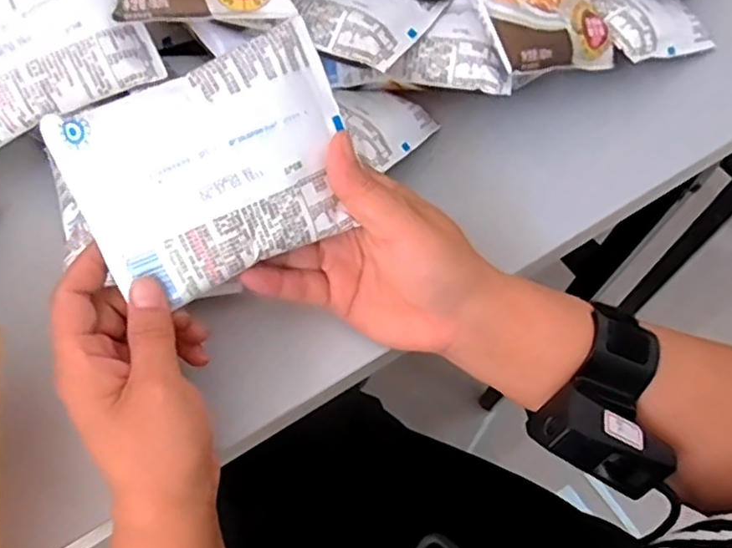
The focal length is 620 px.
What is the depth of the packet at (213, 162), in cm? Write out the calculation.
Endpoints: (82, 218), (341, 115)
Physical size ~ 13.1 cm
Apparent size = sqrt((341 - 82)**2 + (218 - 115)**2) = 279 px
Depth = focal length * physical size / apparent size = 620 * 13.1 / 279 = 29.1 cm
